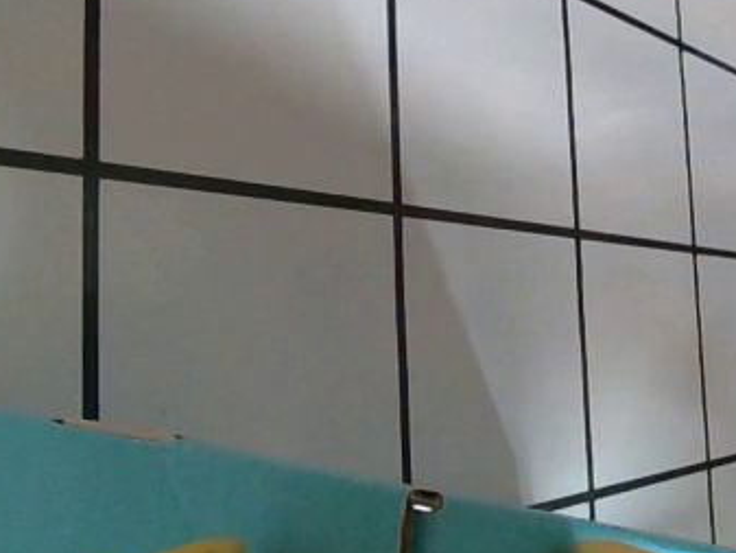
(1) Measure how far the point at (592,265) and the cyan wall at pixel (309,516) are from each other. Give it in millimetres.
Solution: Roughly 271 mm.
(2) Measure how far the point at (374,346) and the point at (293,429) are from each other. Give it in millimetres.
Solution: Roughly 38 mm.
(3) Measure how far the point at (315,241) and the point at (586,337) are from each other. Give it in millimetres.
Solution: Roughly 138 mm.
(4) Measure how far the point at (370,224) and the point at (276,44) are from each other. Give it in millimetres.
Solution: Roughly 58 mm.
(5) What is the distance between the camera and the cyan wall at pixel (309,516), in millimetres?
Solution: Looks like 89 mm.
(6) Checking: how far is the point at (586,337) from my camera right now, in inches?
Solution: Looks like 13.1 in.
